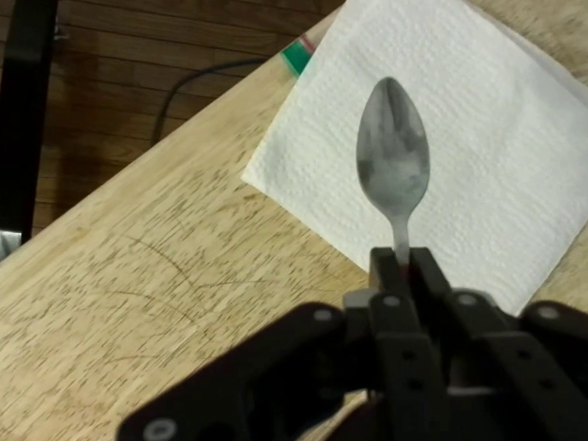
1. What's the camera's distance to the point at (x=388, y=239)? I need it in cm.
25.8 centimeters
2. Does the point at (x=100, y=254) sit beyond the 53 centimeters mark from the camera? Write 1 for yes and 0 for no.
0
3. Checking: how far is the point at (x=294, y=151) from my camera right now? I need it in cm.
25.5 centimeters
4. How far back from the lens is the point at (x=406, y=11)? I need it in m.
0.255 meters
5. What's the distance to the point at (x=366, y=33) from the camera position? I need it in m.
0.254 meters
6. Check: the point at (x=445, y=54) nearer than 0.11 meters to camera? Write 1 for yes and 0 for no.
0
